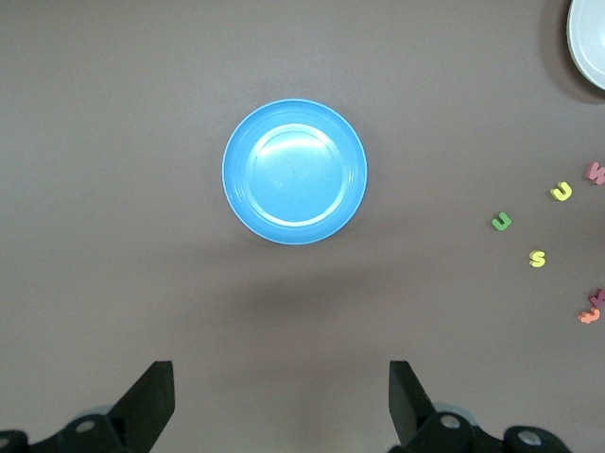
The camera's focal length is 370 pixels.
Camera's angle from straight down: 10 degrees
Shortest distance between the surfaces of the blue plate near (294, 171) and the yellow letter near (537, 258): 0.279 m
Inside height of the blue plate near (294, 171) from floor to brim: 0.016 m
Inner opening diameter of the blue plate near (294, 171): 0.186 m
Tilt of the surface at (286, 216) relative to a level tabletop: 4 degrees
